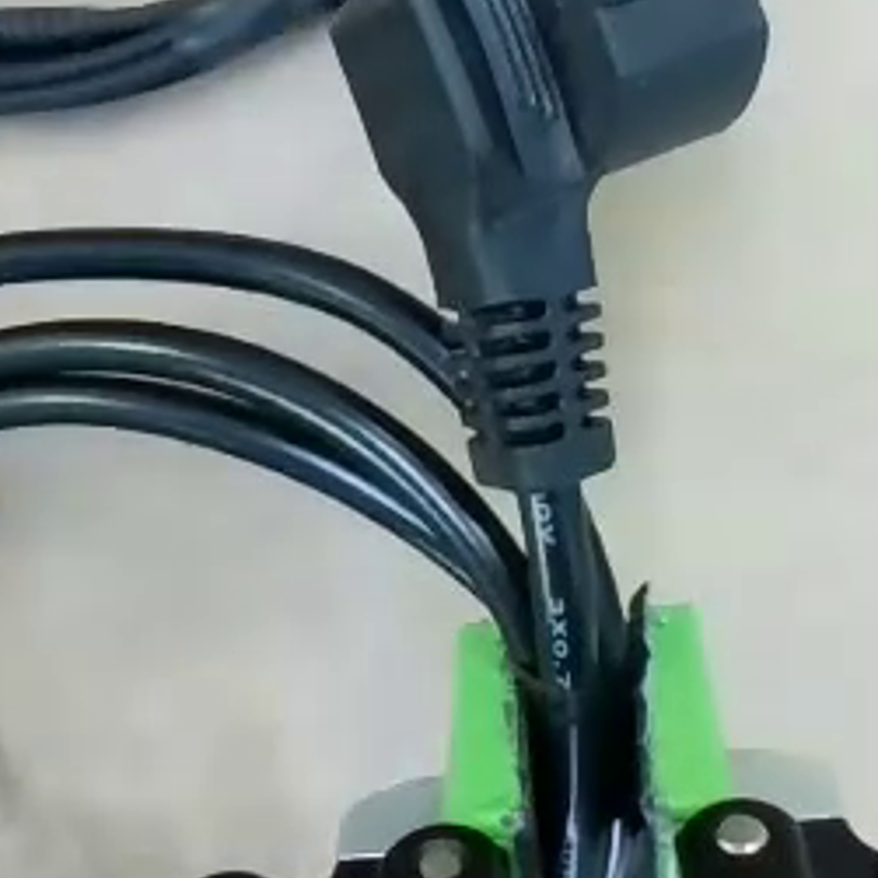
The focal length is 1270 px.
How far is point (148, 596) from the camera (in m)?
0.248
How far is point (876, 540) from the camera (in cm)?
22.3
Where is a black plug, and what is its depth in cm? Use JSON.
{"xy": [554, 22], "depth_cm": 11.4}
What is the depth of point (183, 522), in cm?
24.1
